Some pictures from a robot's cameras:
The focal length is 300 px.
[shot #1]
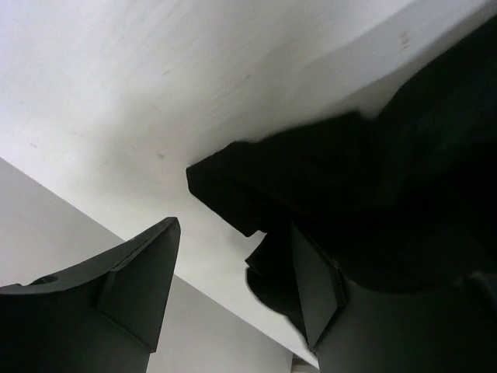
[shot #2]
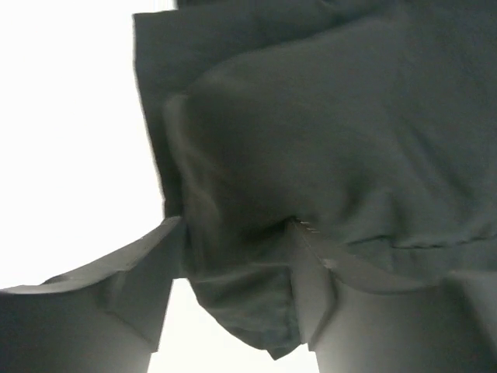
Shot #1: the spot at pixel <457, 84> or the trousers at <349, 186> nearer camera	spot at pixel <457, 84>
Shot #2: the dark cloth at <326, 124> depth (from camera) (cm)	16.8
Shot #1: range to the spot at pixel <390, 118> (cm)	9.6
